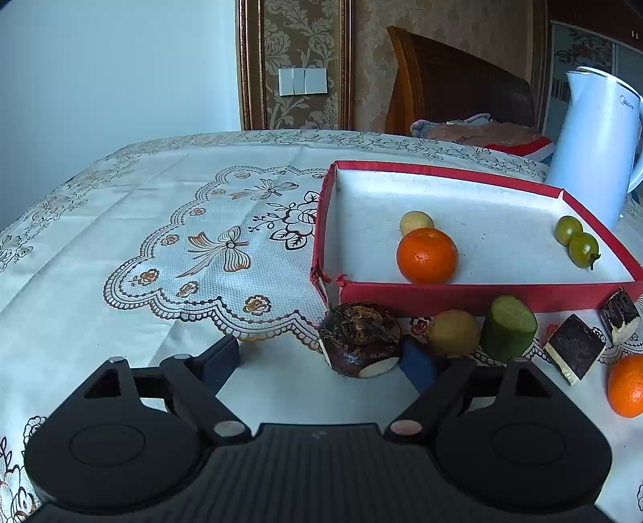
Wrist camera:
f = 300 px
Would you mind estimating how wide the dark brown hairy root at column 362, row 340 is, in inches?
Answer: ~1.5 inches
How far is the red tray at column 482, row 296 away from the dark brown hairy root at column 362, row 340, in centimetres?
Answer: ~8.0 centimetres
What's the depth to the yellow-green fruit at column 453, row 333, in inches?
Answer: ~5.8 inches
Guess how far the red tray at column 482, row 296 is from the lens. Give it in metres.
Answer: ~0.157 metres
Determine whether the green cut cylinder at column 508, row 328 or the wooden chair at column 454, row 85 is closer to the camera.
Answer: the green cut cylinder
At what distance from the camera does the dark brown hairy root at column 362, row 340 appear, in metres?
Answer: ~0.137 metres
